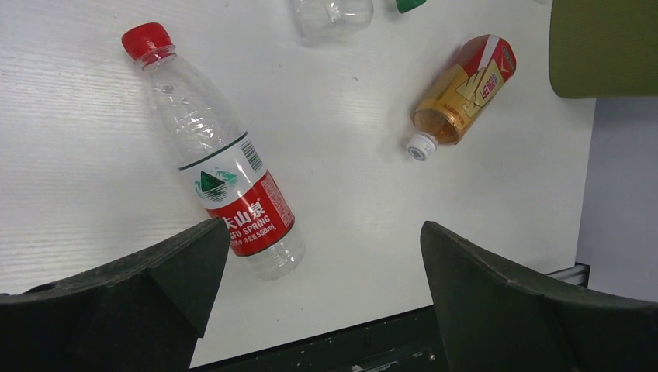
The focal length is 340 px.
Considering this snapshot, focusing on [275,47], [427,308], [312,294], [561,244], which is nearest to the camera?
[275,47]

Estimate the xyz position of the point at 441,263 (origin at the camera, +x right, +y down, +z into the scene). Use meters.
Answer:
(0.038, 0.026, 0.119)

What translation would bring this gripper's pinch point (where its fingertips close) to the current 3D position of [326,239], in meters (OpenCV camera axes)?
(-0.004, 0.040, 0.240)

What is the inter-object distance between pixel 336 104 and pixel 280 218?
154mm

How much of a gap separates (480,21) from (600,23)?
0.198m

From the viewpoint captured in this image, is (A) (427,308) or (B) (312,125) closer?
(B) (312,125)

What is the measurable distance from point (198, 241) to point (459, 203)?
45.1cm

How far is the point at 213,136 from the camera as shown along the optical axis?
0.257 meters

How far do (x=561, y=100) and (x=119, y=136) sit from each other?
70.0cm

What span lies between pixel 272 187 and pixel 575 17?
1.889 ft

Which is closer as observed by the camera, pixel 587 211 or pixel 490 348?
pixel 490 348

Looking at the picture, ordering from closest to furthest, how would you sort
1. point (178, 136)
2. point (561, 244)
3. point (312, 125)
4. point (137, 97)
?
point (178, 136) → point (137, 97) → point (312, 125) → point (561, 244)

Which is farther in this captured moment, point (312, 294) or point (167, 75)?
point (312, 294)

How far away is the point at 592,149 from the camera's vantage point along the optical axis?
702mm

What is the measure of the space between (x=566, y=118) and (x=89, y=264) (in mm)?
766

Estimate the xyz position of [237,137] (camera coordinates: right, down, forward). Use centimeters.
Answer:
(-7.7, -4.2, 26.8)

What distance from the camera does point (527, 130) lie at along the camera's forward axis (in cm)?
57.1

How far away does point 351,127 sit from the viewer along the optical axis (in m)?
0.390

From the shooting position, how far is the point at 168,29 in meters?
0.283

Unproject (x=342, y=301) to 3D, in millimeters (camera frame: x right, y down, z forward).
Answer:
(11, 138, 413)

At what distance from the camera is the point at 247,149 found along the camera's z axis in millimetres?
273

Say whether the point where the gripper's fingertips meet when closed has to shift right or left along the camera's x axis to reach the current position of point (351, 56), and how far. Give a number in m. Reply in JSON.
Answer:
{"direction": "right", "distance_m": 0.024}

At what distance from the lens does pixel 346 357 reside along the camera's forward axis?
0.427 metres

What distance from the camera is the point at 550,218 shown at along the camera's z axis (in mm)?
648

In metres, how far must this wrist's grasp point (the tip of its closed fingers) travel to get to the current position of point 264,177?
0.148

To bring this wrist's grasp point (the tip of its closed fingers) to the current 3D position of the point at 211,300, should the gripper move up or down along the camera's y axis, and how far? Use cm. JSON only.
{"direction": "down", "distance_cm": 2.7}

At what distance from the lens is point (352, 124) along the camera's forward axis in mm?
389
